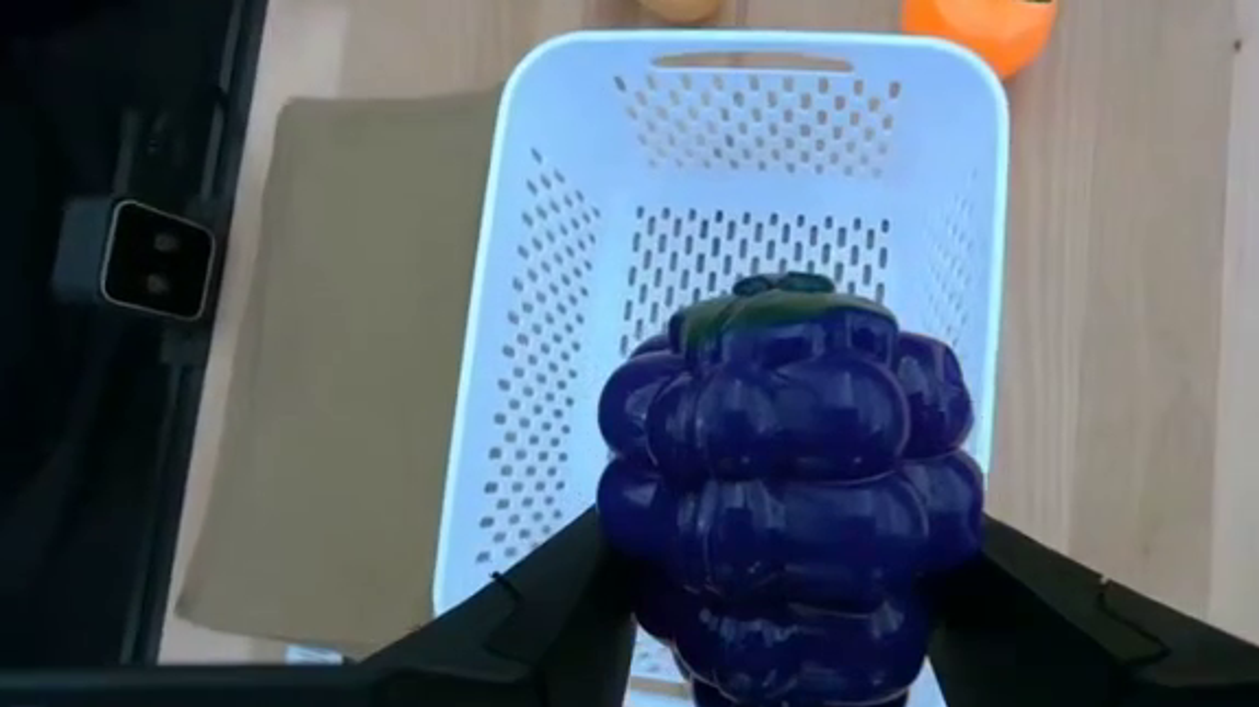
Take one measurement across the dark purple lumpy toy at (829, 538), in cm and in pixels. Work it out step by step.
Actual size ≈ 5.2 cm
Edges: (681, 311), (916, 672)
Size in the image = √((916 - 681)² + (672 - 311)²) = 431 px
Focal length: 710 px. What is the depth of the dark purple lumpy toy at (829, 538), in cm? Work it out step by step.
Distance = focal length · actual size / size in the image = 710 · 5.2 / 431 = 8.6 cm
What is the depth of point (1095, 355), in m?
0.258
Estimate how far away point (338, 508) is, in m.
0.290
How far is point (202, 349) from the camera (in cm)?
31.1
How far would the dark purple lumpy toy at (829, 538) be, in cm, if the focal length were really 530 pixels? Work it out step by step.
Distance = focal length · actual size / size in the image = 530 · 5.2 / 431 = 6.4 cm
